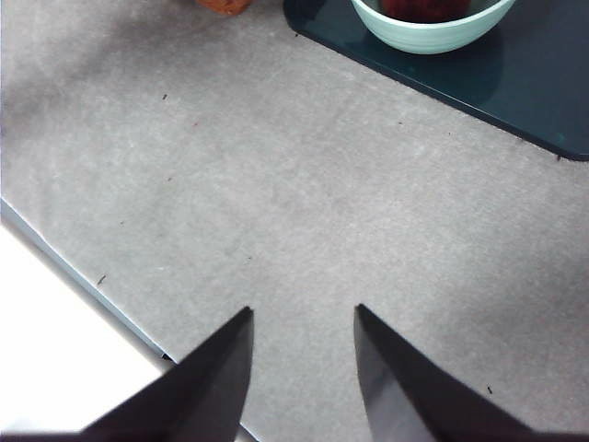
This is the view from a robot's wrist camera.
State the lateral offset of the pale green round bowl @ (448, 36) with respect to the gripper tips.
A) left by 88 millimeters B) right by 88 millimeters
B
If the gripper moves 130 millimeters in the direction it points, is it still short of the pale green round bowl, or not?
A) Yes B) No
A
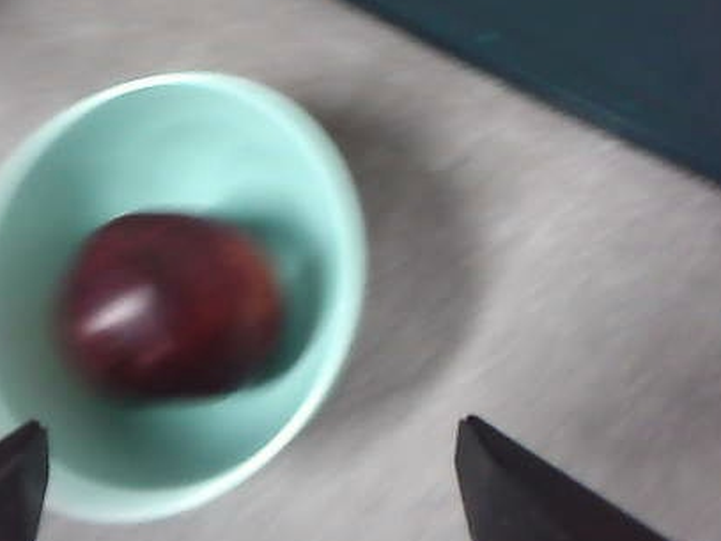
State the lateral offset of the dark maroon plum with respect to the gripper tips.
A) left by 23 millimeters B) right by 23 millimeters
A
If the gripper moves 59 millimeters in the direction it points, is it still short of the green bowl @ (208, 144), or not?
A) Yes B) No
A
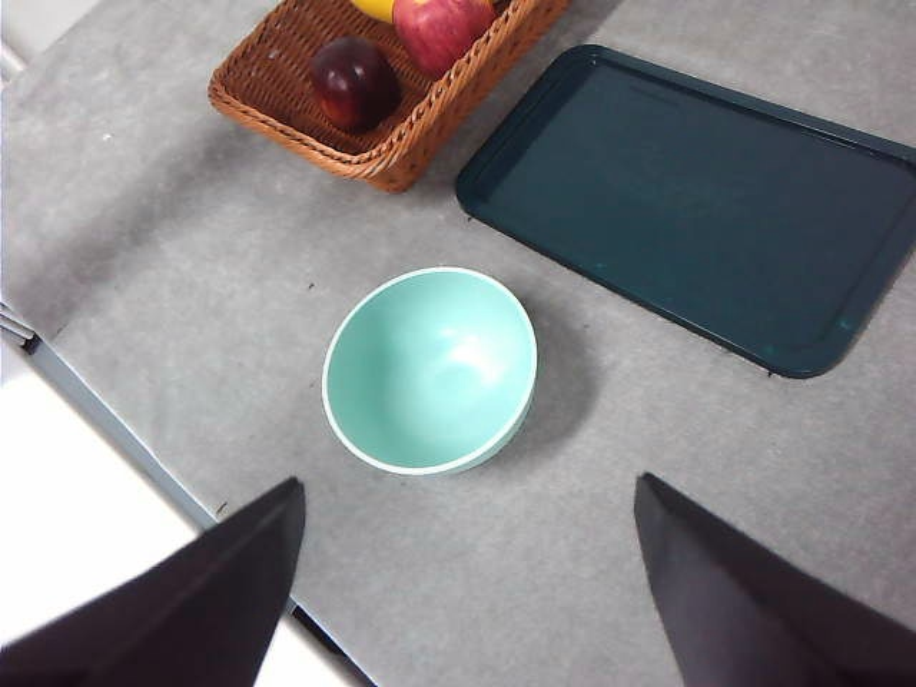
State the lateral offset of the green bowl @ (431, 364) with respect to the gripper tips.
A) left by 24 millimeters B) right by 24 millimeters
A
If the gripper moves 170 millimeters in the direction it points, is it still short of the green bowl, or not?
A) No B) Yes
B
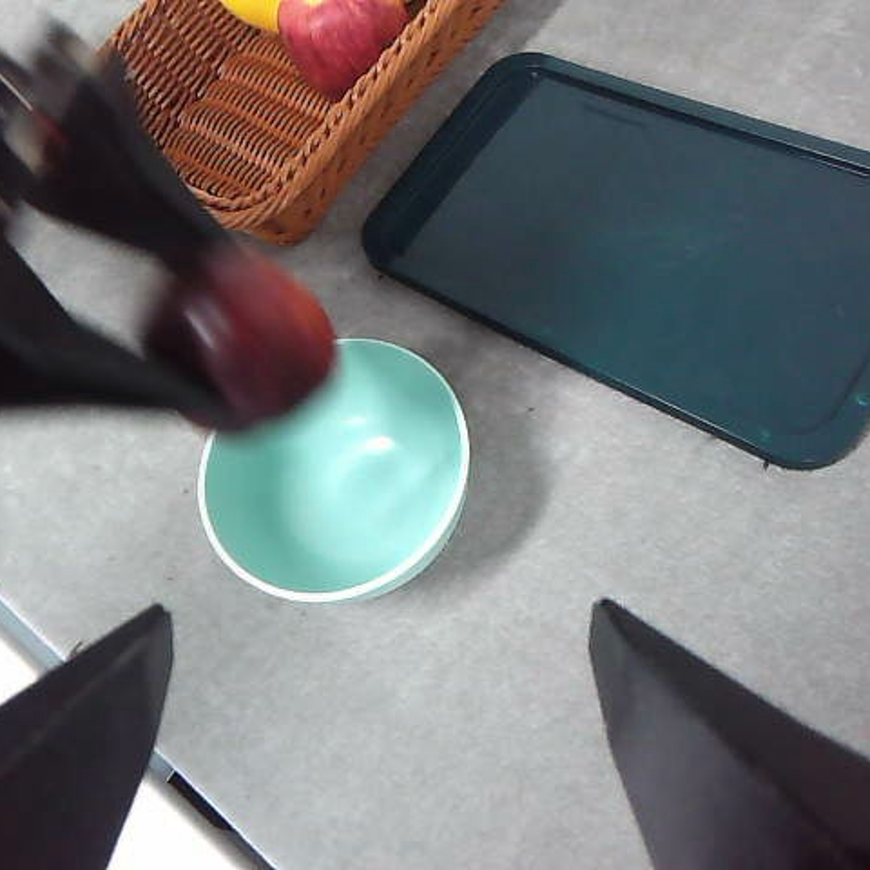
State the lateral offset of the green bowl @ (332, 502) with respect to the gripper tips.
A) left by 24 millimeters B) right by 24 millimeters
A
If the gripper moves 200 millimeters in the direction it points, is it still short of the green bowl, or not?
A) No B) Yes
B
